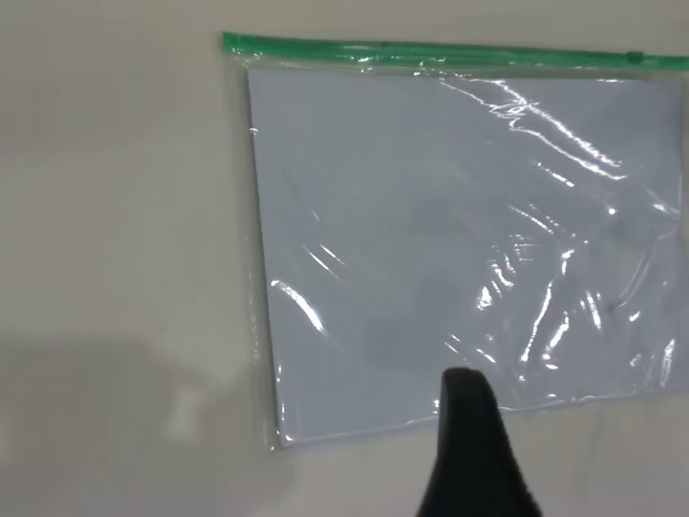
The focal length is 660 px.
**Estimate how far from the lens the zipper located at (x=431, y=50) is. Tell me briefly.**
Depth: 15.5 inches.

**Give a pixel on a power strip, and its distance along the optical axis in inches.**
I can't answer that: there isn't a power strip in the photo.

